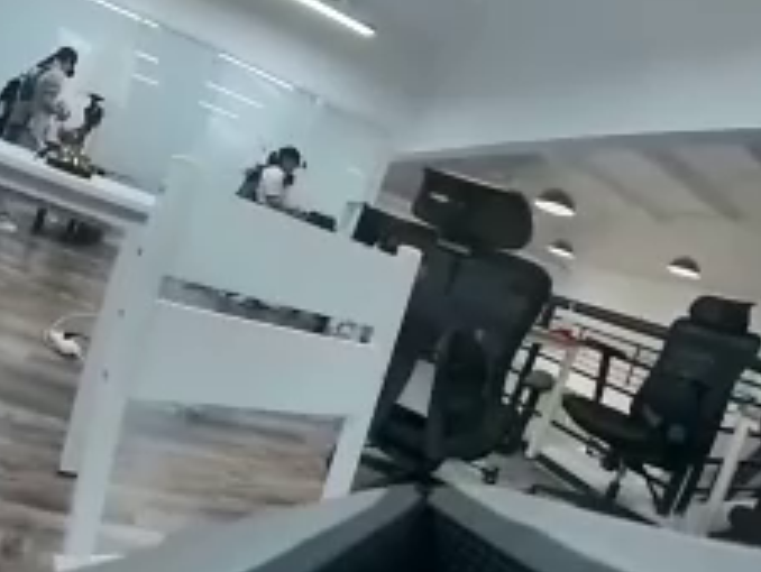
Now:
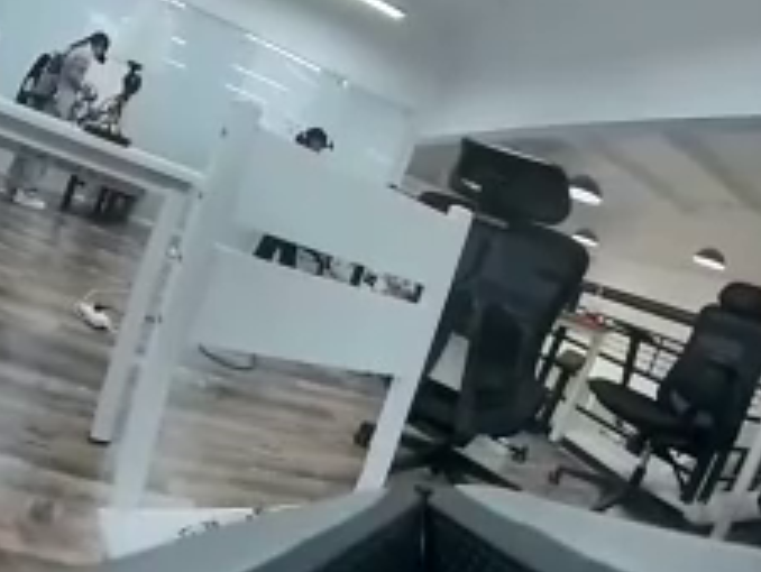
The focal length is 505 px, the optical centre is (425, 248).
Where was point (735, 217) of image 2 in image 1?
[709, 225]
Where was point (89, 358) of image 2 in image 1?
[57, 387]
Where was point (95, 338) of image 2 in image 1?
[64, 366]
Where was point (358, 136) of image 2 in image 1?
[332, 153]
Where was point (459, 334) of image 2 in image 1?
[425, 360]
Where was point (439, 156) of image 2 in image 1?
[410, 175]
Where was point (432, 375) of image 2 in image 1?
[398, 402]
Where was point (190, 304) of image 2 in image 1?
[134, 357]
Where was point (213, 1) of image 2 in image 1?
[185, 20]
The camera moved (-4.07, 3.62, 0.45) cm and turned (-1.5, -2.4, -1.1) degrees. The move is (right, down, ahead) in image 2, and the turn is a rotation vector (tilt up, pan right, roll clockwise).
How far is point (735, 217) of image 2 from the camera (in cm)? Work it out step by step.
Same point in image 1: (709, 225)
Lens distortion: too large to triangulate
Depth ≈ 601.4 cm
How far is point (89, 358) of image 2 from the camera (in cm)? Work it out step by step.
Same point in image 1: (57, 387)
Lens distortion: too large to triangulate
Depth ≈ 161.0 cm
